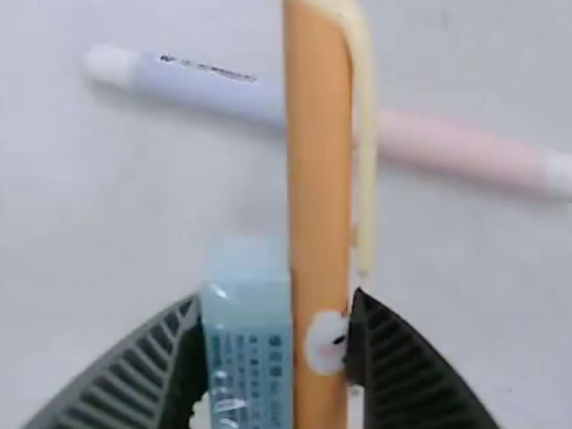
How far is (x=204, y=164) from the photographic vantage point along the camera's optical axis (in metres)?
0.194

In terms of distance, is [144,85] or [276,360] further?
[144,85]

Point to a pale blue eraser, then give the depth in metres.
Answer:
(245,380), 0.118 metres

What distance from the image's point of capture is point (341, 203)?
10.9cm

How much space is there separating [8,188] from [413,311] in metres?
0.140

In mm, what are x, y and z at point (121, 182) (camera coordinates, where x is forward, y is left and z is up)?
(197, 54, 11)

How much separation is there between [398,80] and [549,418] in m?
0.127

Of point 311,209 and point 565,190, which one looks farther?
point 565,190

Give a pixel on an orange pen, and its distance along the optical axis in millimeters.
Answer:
(318, 137), 104 millimeters

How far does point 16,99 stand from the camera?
19.1 cm

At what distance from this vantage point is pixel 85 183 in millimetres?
198

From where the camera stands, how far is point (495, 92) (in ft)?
0.599

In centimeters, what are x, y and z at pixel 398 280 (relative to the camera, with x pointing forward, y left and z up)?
(20.2, -3.7, -2.2)

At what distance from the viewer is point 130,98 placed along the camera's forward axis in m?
0.189

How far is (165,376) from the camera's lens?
10.3 centimetres

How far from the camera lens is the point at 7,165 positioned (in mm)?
198

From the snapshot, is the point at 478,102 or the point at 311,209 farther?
the point at 478,102

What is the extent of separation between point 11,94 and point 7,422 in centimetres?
12.4

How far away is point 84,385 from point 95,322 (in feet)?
0.389
